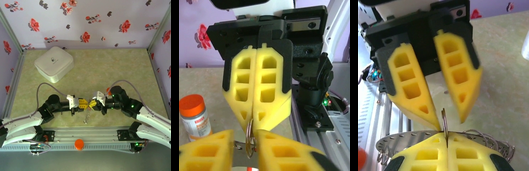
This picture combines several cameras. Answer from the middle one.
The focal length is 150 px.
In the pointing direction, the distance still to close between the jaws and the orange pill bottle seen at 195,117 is 14.3 centimetres.
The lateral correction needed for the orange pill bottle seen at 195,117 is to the left.
